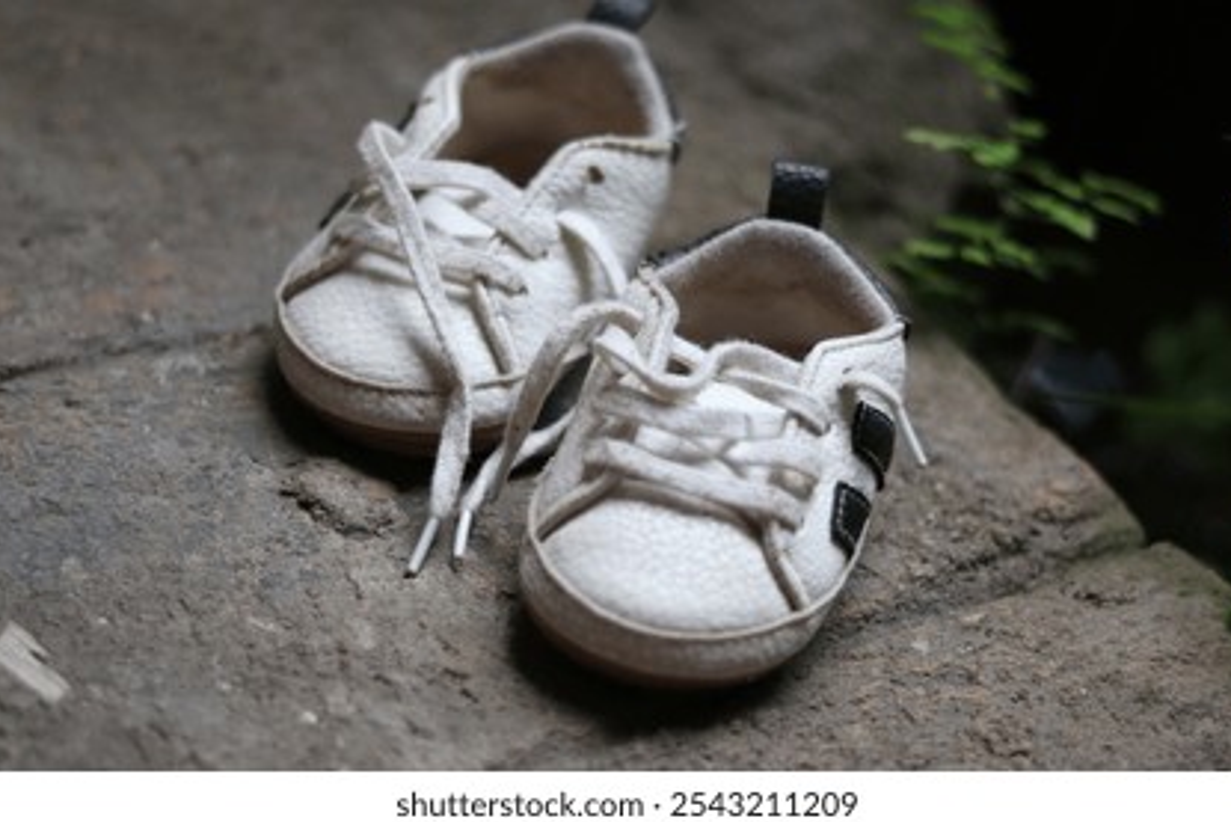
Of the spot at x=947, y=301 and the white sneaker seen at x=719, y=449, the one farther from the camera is the spot at x=947, y=301.
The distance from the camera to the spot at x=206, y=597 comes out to 415 millimetres.
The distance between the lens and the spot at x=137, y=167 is 558 millimetres.
